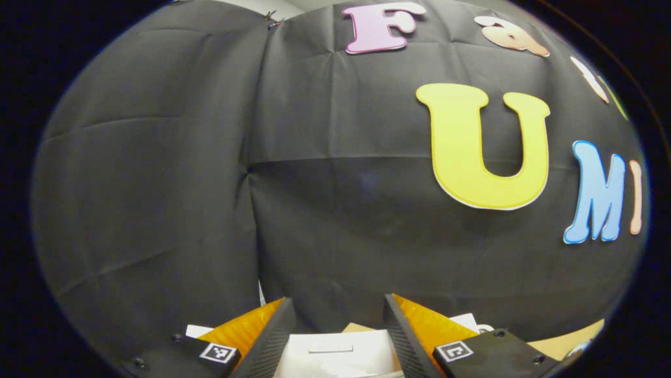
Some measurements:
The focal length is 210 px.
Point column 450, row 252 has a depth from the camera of 449mm.
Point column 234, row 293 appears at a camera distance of 572mm.
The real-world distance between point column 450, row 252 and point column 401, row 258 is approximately 133mm.
